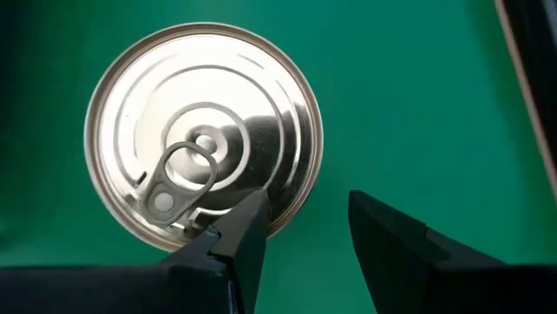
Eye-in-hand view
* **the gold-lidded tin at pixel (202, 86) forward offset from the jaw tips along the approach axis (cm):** 3.4
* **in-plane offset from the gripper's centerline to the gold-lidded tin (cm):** left: 4.4 and up: 4.1
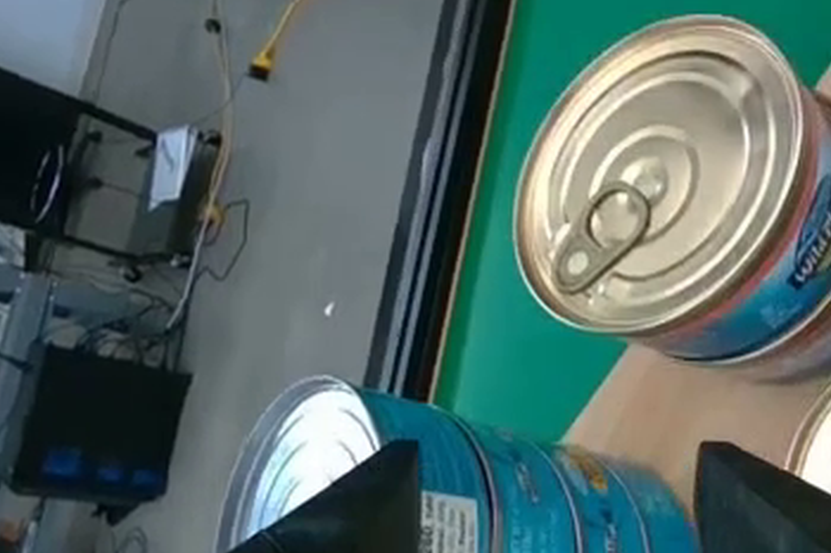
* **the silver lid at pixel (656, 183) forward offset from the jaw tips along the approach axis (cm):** 9.6
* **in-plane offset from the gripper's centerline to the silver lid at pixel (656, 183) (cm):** right: 3.2 and up: 3.0
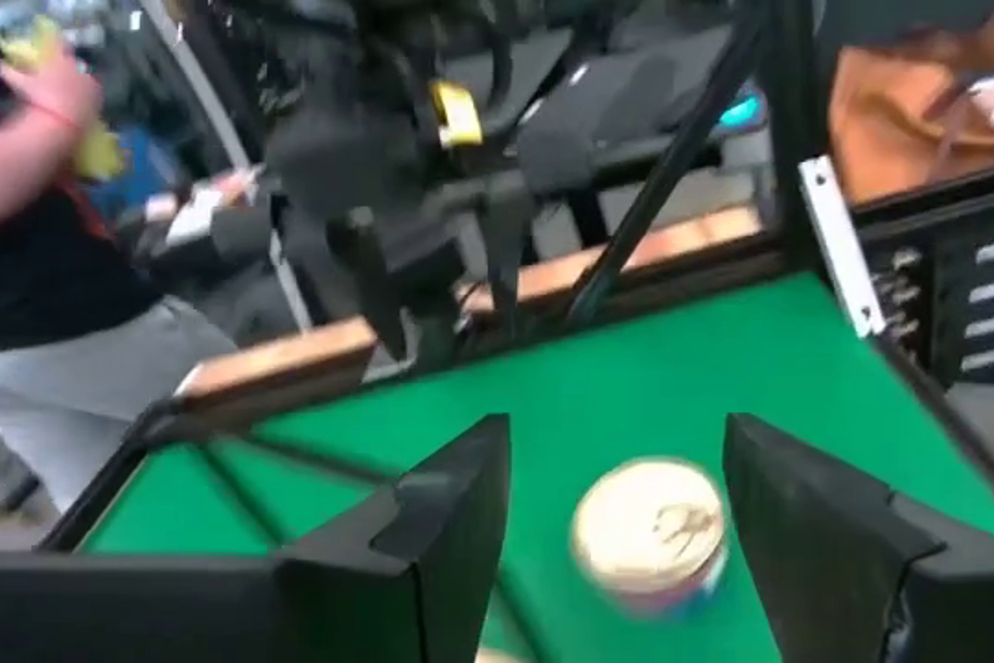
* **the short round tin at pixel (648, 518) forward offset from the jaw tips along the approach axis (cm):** 17.9
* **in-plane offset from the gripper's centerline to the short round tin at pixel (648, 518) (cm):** right: 3.4 and down: 15.1
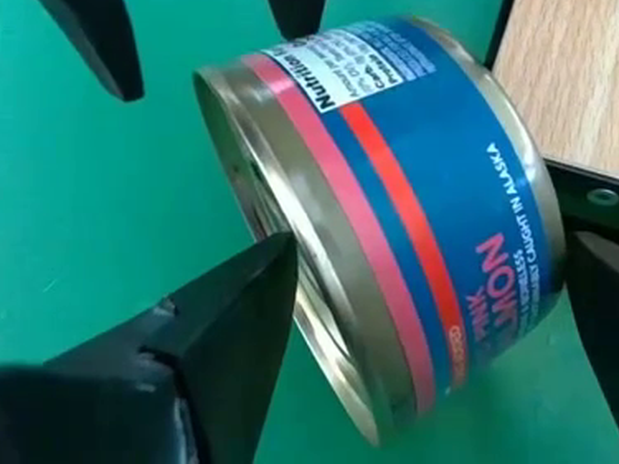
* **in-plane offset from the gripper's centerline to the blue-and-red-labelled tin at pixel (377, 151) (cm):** left: 1.2 and up: 2.7
